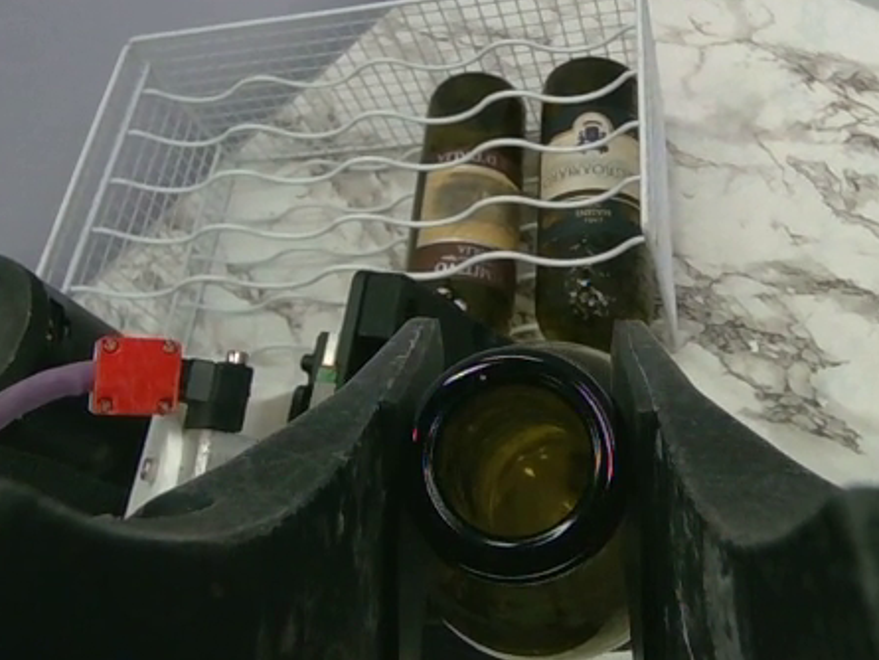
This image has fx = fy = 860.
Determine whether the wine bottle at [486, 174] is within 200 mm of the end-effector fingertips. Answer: no
